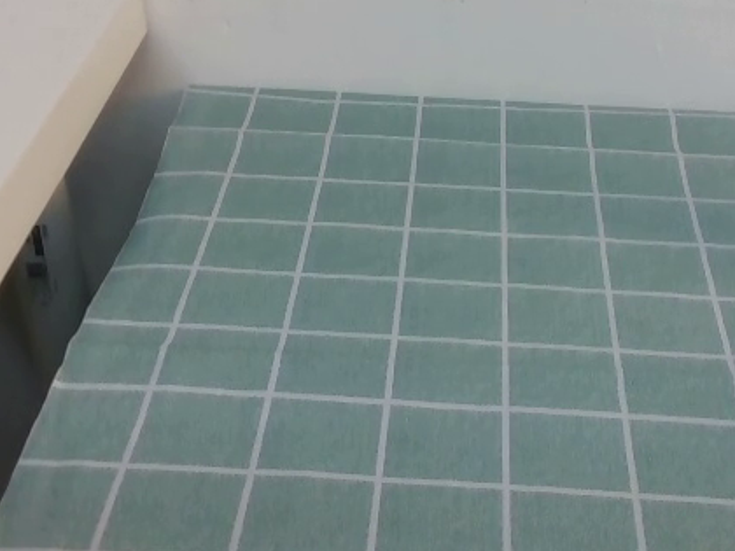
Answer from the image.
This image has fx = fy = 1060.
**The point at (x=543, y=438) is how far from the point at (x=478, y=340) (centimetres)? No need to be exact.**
6 cm

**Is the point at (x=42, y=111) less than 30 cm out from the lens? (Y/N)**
N

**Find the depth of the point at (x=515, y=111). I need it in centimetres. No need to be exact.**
61 cm

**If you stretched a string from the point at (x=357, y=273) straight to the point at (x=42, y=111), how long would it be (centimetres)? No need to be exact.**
16 cm

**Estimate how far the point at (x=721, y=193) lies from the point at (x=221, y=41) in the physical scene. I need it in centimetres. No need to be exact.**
29 cm

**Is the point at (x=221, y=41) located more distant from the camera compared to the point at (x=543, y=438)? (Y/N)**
Y

